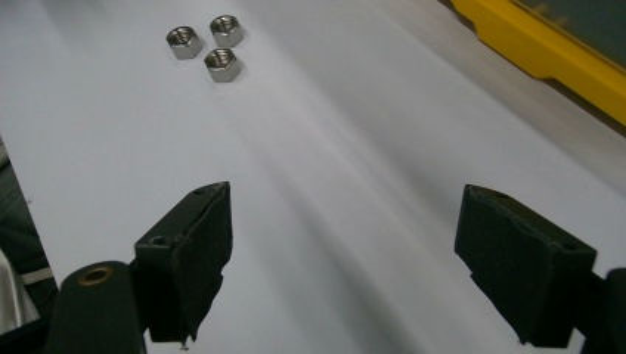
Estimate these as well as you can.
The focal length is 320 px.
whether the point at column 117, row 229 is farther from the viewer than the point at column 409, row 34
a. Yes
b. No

b

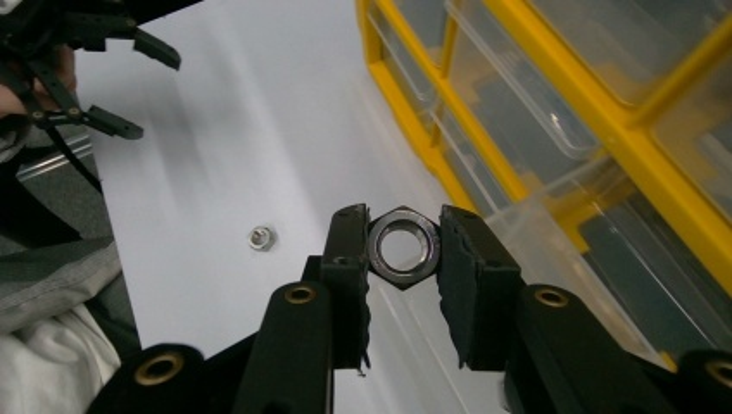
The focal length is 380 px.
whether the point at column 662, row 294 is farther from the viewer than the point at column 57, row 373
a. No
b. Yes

a

